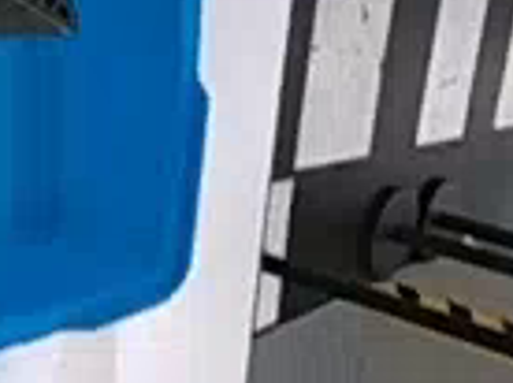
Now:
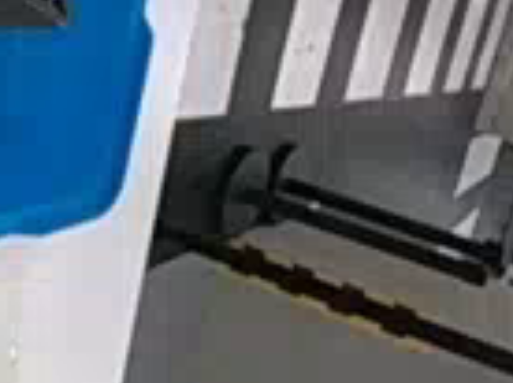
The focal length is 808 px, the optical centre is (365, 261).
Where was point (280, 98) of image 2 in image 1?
[425, 133]
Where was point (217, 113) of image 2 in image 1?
[359, 155]
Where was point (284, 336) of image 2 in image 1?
[442, 376]
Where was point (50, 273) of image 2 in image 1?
[139, 355]
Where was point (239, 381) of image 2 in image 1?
out of view
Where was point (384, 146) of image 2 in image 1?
out of view
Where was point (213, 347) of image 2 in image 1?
out of view
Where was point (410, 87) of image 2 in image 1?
out of view
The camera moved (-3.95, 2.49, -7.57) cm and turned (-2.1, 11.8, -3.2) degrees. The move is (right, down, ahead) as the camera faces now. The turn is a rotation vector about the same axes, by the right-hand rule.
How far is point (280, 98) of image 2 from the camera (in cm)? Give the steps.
In image 1: (425, 133)
Lens distortion: small
Corrected for the turn = (425, 133) rotated by (2.1, -11.8, 3.2) degrees = (266, 101)
Parallax in x = 266 - 280 = -14 px
Pixels from centre = 266 - 365 = -99 px
Depth = (focal length * move right - pixels from centre * move ahead) / parallax = (808 * (-3.95) - (-99) * (-7.57)) / (-14) = (-3191.6 - 749.43) / (-14) = -3941.03 / (-14) = 281.5 cm
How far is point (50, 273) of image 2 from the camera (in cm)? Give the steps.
In image 1: (139, 355)
Lens distortion: small
Corrected for the turn = (139, 355) rotated by (2.1, -11.8, 3.2) degrees = (-58, 313)
Parallax in x = -58 - 50 = -108 px
Pixels from centre = -58 - 365 = -423 px
Depth = (focal length * move right - pixels from centre * move ahead) / parallax = (808 * (-3.95) - (-423) * (-7.57)) / (-108) = (-3191.6 - 3202.11) / (-108) = -6393.71 / (-108) = 59.2 cm
